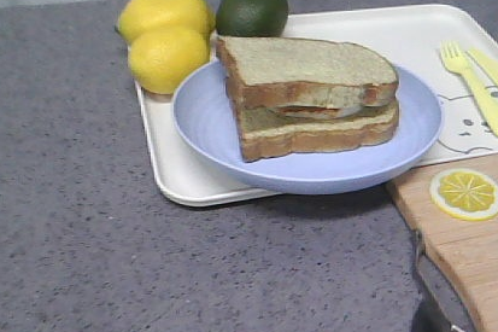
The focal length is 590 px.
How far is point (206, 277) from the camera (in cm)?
41.2
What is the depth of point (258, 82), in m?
0.43
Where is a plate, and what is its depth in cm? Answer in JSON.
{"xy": [210, 127], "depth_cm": 50.8}
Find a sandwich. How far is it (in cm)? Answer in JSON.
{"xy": [309, 93], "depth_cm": 44.8}
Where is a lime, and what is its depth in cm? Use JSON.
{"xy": [252, 6], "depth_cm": 56.3}
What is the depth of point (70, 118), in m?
0.52
